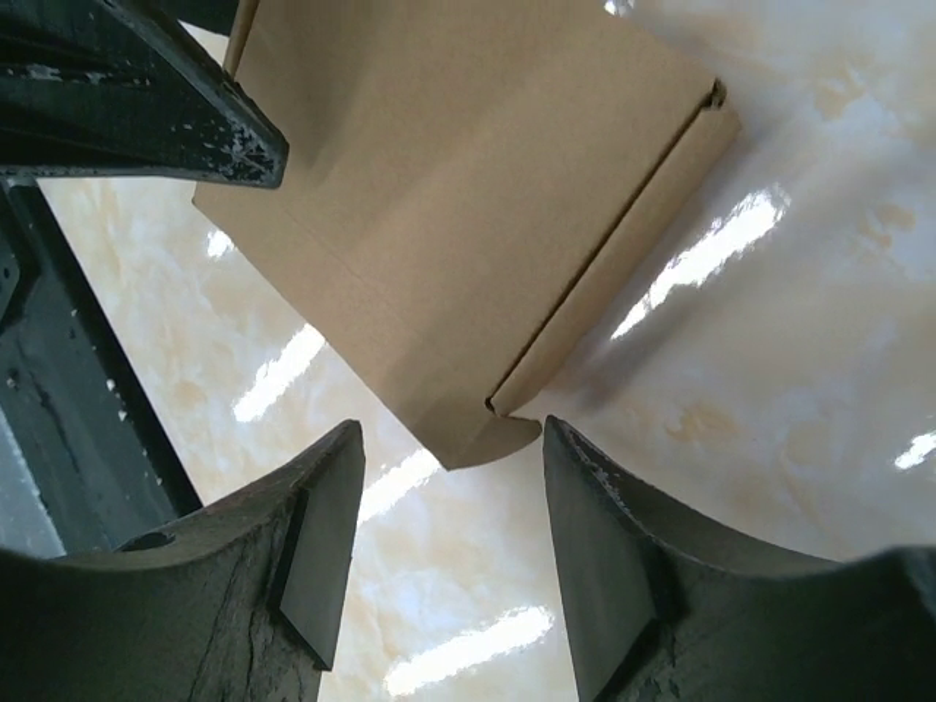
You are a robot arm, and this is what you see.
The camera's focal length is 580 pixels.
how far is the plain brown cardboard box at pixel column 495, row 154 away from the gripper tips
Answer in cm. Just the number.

6.9

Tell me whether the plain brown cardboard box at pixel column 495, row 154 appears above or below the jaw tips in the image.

above

